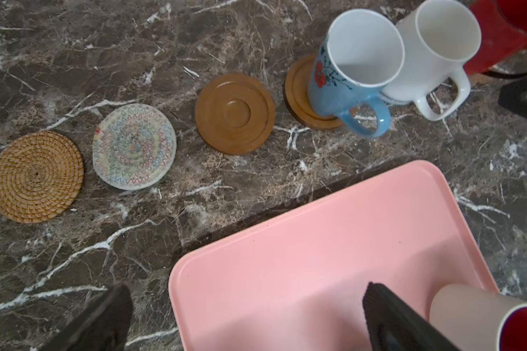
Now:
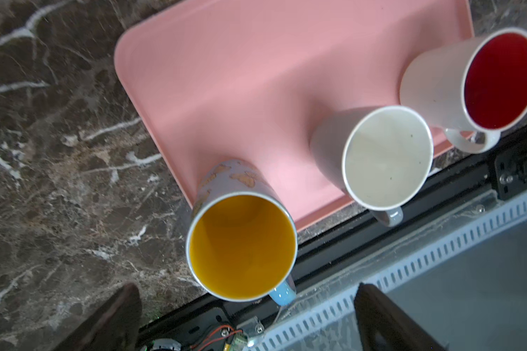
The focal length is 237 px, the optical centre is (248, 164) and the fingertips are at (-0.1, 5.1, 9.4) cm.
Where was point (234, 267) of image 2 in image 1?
out of view
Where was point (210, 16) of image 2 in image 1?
[253, 244]
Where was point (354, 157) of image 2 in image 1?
out of view
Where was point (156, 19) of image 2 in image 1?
[211, 245]
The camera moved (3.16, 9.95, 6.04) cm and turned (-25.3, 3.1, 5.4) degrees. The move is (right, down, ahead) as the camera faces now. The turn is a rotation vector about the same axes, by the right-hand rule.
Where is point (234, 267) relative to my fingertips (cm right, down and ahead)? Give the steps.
Same point in image 1: out of view, so can't triangulate
Depth by eye: about 21.8 cm
Right of the camera: about -1.3 cm
Down from the camera: about 8.9 cm
From the fingertips = (right, down, depth) - fingertips = (-1.3, 8.9, 21.8) - (-0.1, 5.1, 9.4) = (-1.2, 3.8, 12.4) cm
Between the fingers? no
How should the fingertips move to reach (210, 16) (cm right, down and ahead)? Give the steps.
Same point in image 1: (253, 244)
Lens distortion: small, but non-square pixels can throw off triangulation
Depth by eye: about 24.5 cm
Right of the camera: about -4.0 cm
Down from the camera: about -14.4 cm
From the fingertips = (right, down, depth) - fingertips = (-4.0, -14.4, 24.5) - (-0.1, 5.1, 9.4) = (-3.9, -19.5, 15.1) cm
Between the fingers? no
